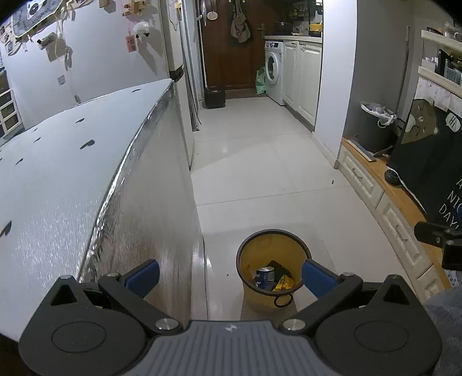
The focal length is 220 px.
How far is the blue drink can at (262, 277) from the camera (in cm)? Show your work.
Real size ~ 6.9 cm
Opposite edges: (255, 277), (274, 278)
Apparent size = sqrt((274 - 255)**2 + (278 - 277)**2) = 19 px
Distance from the camera = focal length * real size / apparent size = 220 * 6.9 / 19 = 79.9 cm
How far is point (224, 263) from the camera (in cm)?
97.5
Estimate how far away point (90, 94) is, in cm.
93.0
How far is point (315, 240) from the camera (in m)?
1.034
